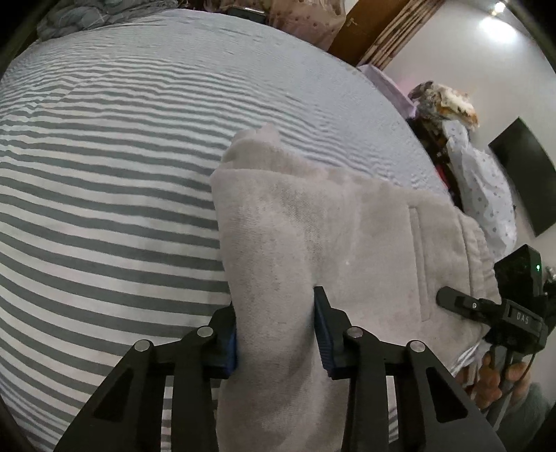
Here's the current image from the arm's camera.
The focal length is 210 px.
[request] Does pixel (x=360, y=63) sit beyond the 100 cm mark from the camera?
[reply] Yes.
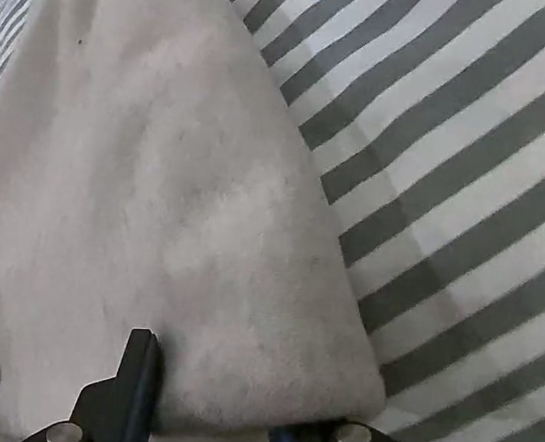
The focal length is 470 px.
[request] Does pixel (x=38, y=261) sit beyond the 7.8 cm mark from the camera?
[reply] Yes.
